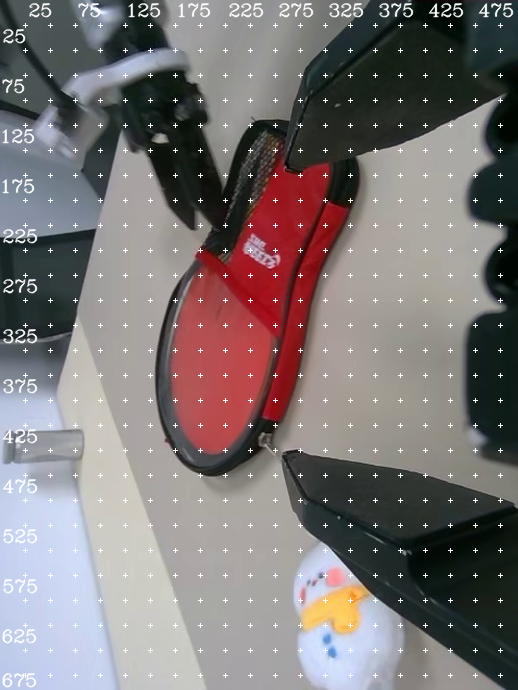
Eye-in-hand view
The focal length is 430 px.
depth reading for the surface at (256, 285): 31.7 centimetres.
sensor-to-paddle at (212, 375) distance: 36.6 centimetres.
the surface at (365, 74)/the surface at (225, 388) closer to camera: The surface at (365, 74).
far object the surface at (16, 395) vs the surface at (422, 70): The surface at (16, 395).
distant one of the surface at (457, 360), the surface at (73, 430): The surface at (73, 430).
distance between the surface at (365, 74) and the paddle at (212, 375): 31.2 centimetres.
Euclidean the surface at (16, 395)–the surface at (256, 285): 77.4 centimetres.
